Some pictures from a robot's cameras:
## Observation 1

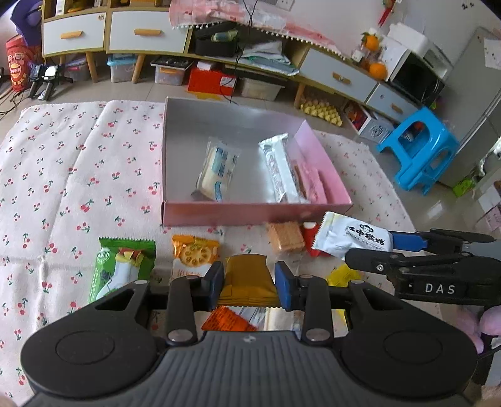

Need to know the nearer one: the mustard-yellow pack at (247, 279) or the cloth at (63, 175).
the mustard-yellow pack
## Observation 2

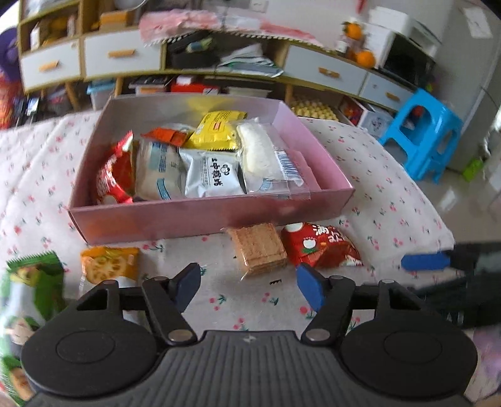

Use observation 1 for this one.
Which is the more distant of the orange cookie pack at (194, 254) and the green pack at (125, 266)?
the orange cookie pack
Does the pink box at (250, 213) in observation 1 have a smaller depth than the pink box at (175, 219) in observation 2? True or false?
false
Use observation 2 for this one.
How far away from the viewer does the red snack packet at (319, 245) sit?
approx. 0.187 metres
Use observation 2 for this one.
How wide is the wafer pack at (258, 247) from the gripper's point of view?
approx. 0.037 metres
